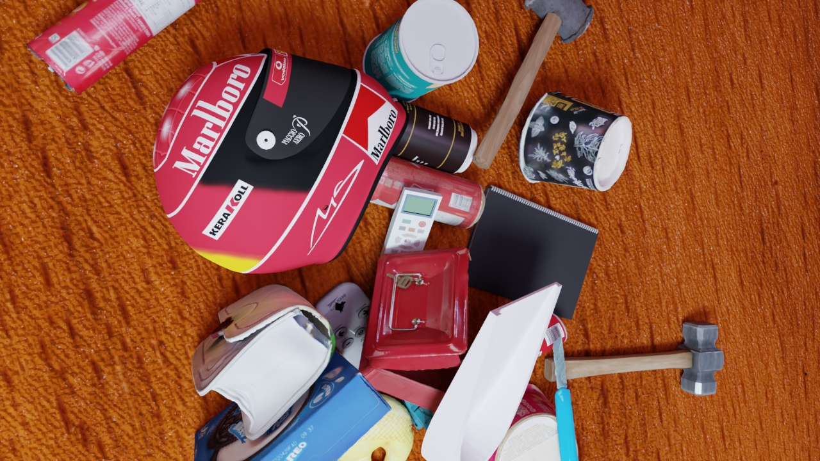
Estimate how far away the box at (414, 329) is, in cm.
75.1
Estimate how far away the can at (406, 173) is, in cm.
79.2
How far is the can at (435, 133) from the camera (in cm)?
78.7
